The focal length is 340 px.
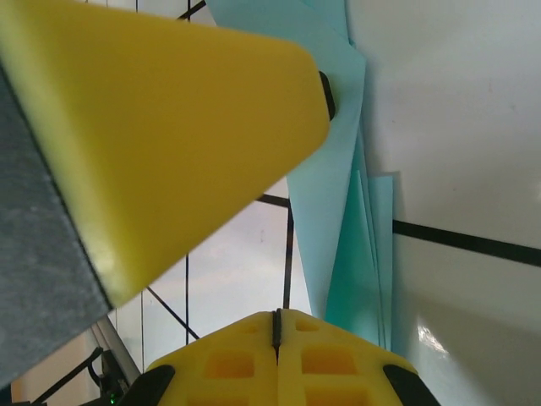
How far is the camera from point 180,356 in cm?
6.7

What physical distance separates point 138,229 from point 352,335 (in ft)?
0.18

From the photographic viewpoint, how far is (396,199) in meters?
0.10

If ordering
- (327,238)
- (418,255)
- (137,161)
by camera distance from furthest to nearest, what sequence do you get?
(327,238) > (418,255) > (137,161)

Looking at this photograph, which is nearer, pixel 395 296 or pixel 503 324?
pixel 503 324

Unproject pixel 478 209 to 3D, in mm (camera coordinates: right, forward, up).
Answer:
(51, 81, -1)

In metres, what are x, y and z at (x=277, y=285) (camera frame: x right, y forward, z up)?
(0.003, 0.146, -0.034)

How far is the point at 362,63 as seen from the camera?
103 mm

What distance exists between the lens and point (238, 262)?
170 millimetres

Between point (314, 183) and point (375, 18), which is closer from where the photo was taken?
point (375, 18)

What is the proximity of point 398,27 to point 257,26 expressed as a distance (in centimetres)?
6.9

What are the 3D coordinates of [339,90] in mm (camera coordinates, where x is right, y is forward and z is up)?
(23, 109, 38)

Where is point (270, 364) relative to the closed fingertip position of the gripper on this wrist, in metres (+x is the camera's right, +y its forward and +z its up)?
(-0.002, -0.030, 0.004)

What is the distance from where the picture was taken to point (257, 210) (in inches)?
6.10

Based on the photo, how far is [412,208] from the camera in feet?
0.31

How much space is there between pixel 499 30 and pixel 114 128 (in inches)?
3.37

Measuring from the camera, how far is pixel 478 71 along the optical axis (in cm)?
7.9

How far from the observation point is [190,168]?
0.133ft

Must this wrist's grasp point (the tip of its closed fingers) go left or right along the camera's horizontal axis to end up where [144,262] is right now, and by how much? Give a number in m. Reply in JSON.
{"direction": "left", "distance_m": 0.017}

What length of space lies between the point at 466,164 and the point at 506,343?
0.04 metres

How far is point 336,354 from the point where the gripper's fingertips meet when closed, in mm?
26

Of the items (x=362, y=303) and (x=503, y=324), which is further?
(x=362, y=303)

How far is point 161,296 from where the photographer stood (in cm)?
26.8

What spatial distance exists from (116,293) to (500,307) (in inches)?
3.31

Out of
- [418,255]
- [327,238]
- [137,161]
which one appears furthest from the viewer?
[327,238]

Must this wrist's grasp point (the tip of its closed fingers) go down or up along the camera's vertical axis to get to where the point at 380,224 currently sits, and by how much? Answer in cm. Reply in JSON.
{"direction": "up", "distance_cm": 2.9}

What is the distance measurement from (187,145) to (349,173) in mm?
78
